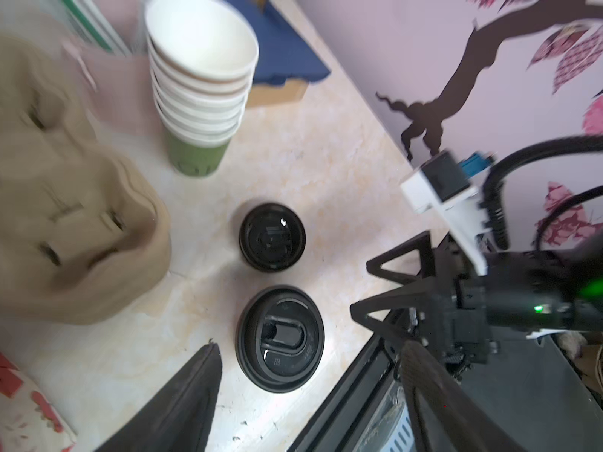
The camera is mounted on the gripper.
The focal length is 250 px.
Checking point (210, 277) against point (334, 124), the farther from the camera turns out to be point (334, 124).
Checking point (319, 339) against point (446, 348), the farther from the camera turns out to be point (319, 339).
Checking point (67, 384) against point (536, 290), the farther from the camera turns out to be point (67, 384).
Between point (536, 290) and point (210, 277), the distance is 32.1 cm.
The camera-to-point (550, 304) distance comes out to 17.8 cm.
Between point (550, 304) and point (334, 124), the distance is 44.2 cm.
